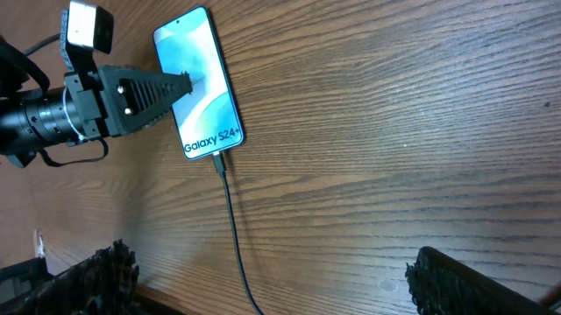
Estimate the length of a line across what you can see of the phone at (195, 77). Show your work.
Real size ≈ 15.8 cm
Edges: (179, 17), (216, 151)
Size in the image = sqrt((216 - 179)^2 + (151 - 17)^2) = 139 px
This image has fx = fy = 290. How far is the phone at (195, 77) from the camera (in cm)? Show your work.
Depth = focal length * real size / size in the image = 290 * 15.8 / 139 = 33.0 cm
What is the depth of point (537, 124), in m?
0.17
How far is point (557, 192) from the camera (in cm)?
16.8
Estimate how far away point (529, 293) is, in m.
0.18
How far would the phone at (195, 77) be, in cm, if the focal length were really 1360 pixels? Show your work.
Depth = focal length * real size / size in the image = 1360 * 15.8 / 139 = 154.6 cm
